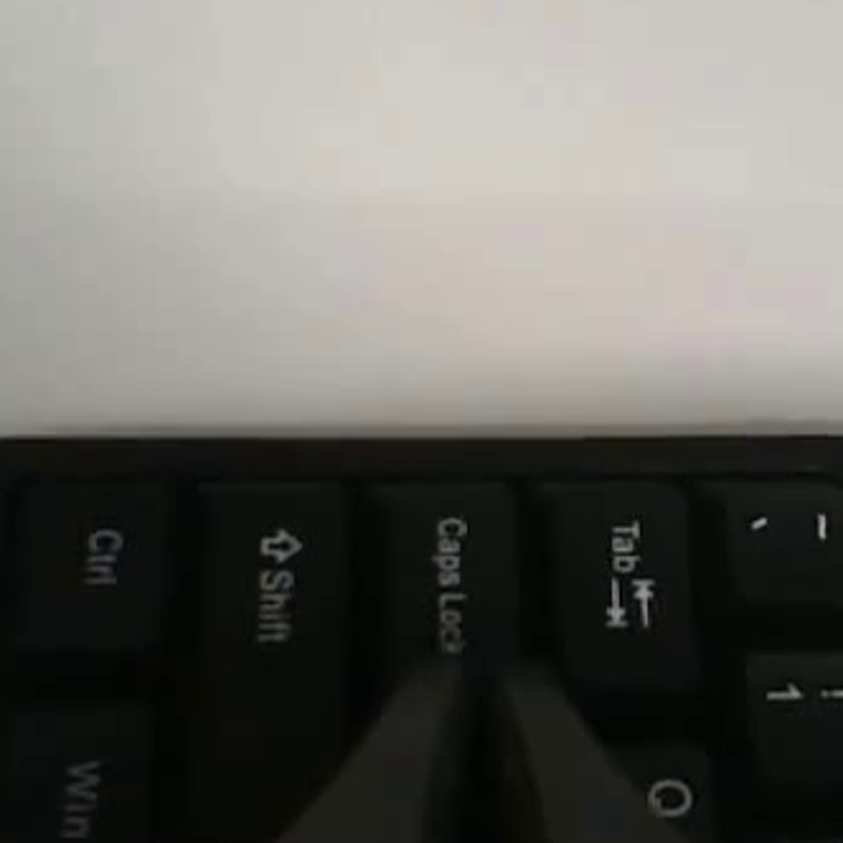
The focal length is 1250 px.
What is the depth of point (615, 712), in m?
0.13
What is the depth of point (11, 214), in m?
0.17
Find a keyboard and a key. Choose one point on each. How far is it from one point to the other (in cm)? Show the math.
Keyboard: pixel (808, 689), depth ≈ 13.2 cm
Key: pixel (267, 691), depth ≈ 12.9 cm
Gap across the image ≈ 5.7 cm
Depth gap = 13.2 − 12.9 = 0.3 cm
Total distance = √(gap across the image² + depth gap²) = √(5.7² + 0.3²) = 5.7 cm
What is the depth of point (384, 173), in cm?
17.7
